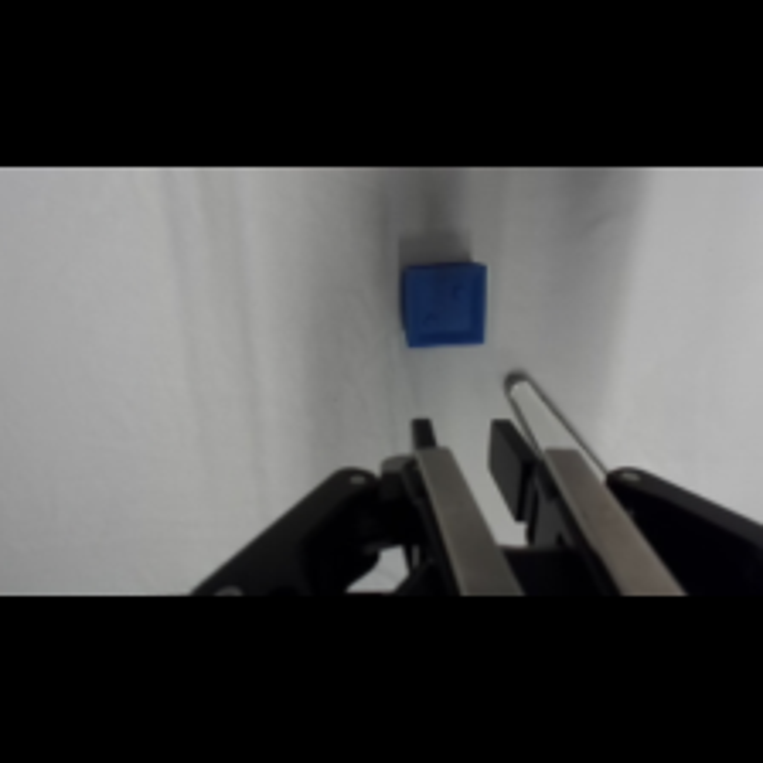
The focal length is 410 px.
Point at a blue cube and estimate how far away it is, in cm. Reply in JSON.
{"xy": [444, 301], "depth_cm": 29.3}
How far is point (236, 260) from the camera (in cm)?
32.9
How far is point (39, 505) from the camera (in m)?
0.398
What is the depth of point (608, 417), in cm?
37.0
